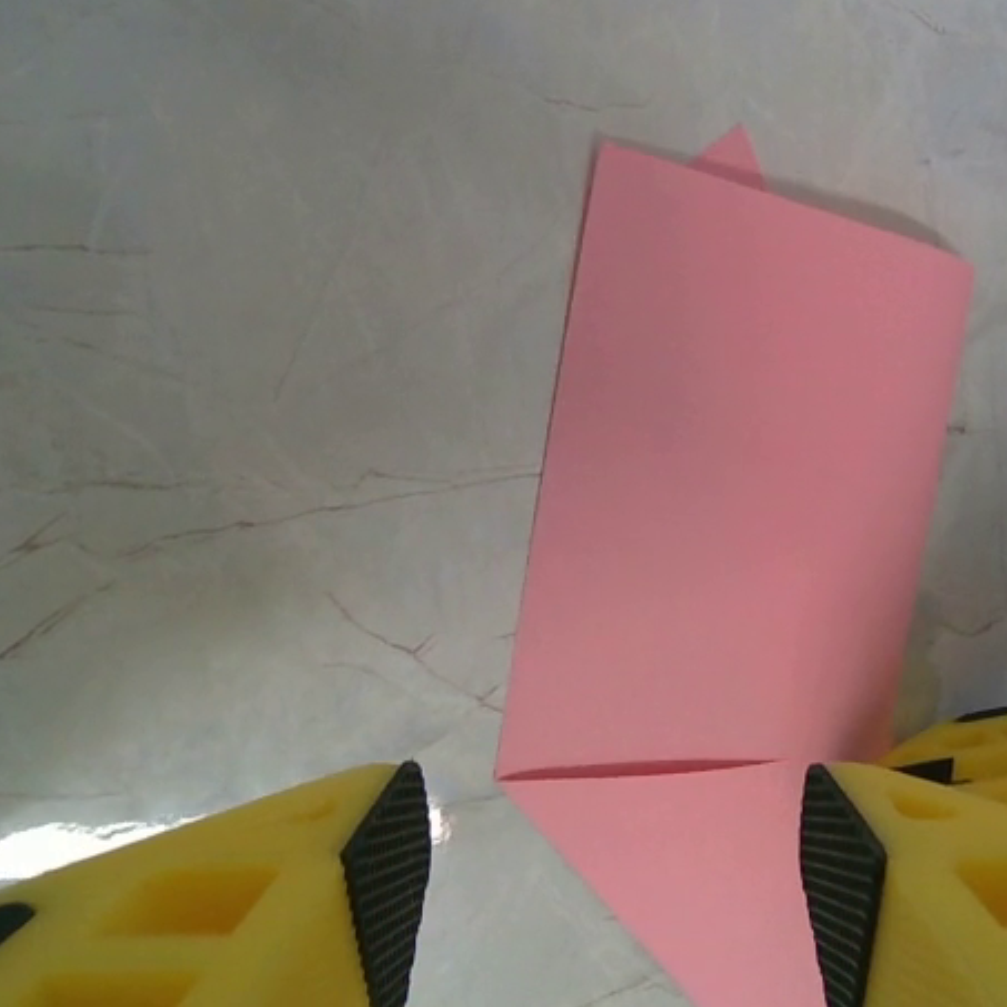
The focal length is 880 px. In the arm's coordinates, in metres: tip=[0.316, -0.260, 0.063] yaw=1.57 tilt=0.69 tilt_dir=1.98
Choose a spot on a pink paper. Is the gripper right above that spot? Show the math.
Pink paper: at (741, 501)
Spot straight below the gripper: (428, 675)
Gap right in the picture ≈ 0.061 m
Gap up in the picture ≈ 0.017 m
Picture right, in the arm's axes = (cos(yaw), sin(yaw)) = (cos(1.57), sin(1.57)) = (0.001, 1.000)
Picture up, in the arm's axes = (-sin(yaw), cos(yaw)) = (-1.000, 0.001)
Move = gap right · picture right + gap up · picture up = 0.061 · (0.001, 1.000) + 0.017 · (-1.000, 0.001) = (-0.017, 0.061) m
New position = tip + move = (0.316, -0.260) + (-0.017, 0.061) = (0.299, -0.199) m
Length of the move = √((-0.017)² + 0.061²) = 0.063 m
Lined up (within 0.02 m)? 0.063 ≥ 0.02, so no
